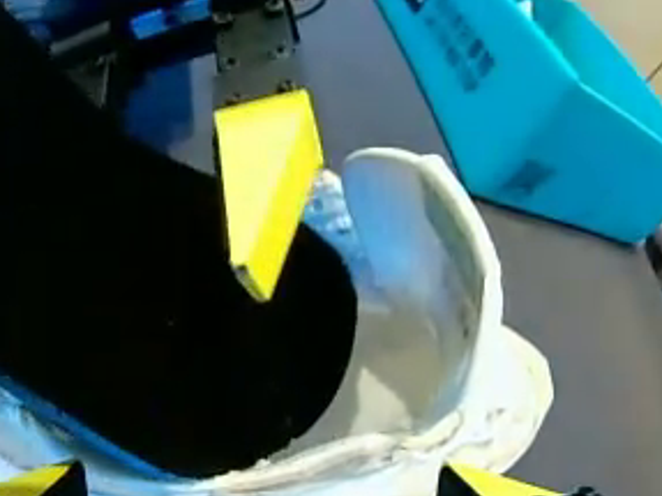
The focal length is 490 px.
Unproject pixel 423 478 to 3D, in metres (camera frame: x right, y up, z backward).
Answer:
(0.041, -0.095, -0.185)

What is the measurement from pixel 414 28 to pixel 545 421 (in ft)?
1.365

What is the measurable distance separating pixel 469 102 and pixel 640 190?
0.207 meters

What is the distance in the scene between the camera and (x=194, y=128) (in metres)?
0.315

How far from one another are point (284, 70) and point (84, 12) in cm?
7.2

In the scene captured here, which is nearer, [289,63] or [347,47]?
[289,63]

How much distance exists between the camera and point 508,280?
37.0 centimetres

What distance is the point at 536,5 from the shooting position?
0.623 meters

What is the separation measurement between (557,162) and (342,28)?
0.878 feet

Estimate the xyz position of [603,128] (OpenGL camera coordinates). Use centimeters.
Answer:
(22.6, 10.1, -34.8)

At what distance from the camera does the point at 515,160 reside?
1.228ft

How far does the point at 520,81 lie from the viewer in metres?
0.359

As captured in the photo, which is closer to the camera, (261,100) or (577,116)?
(261,100)

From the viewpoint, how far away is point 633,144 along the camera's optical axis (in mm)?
366

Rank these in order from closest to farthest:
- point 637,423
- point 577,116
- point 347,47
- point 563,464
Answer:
1. point 563,464
2. point 577,116
3. point 637,423
4. point 347,47

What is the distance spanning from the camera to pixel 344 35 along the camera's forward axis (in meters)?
0.487

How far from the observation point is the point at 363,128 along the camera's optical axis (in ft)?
1.297

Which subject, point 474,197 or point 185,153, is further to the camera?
point 474,197

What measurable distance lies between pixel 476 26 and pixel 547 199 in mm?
172

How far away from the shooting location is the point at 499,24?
1.249 ft

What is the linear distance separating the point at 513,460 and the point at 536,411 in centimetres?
2.8

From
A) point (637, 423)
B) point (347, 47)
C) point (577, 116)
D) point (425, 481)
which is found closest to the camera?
point (425, 481)

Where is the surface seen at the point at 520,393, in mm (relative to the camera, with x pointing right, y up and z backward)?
(96, -69, -221)
